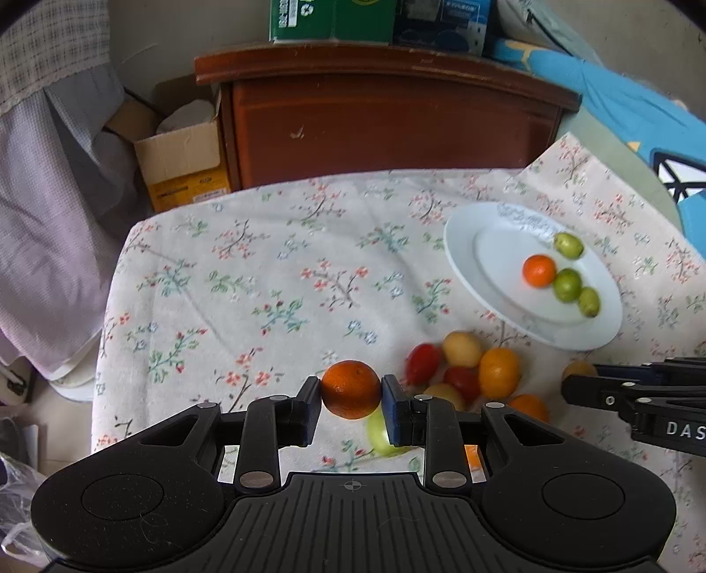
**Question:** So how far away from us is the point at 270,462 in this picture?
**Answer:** about 7 cm

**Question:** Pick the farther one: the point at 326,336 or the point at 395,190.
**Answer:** the point at 395,190

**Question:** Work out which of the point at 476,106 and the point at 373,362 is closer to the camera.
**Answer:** the point at 373,362

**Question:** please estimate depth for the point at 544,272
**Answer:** about 26 cm

